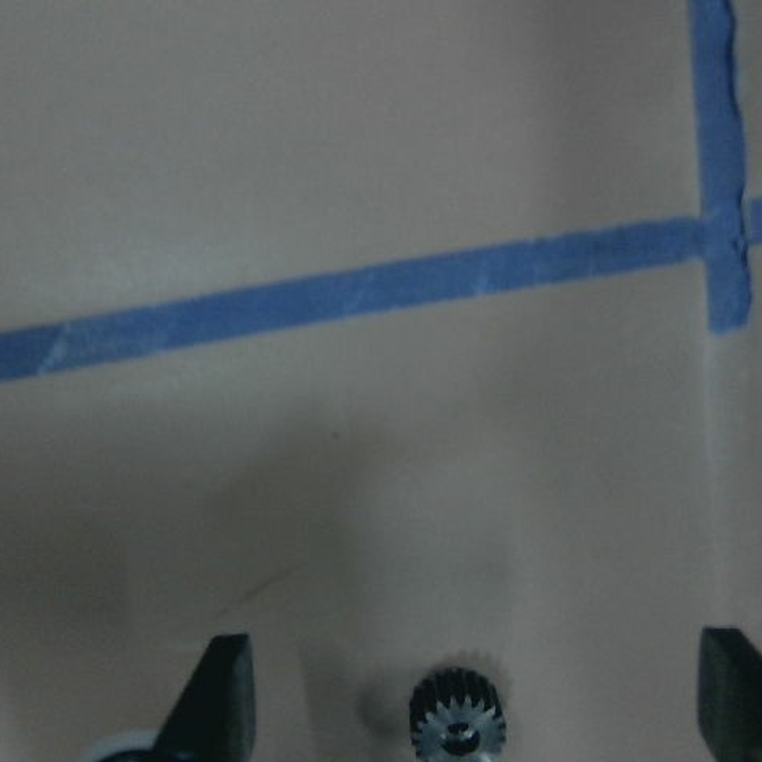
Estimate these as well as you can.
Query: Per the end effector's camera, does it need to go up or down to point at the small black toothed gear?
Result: down
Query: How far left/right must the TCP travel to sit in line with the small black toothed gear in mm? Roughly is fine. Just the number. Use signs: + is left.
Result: 2
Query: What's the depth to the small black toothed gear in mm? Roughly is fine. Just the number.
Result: 173
